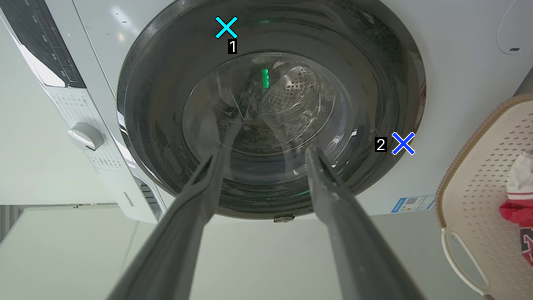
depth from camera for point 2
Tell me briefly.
The depth is 16.5 inches.
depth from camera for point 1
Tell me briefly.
Around 10.8 inches.
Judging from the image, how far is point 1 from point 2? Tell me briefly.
About 14.1 inches.
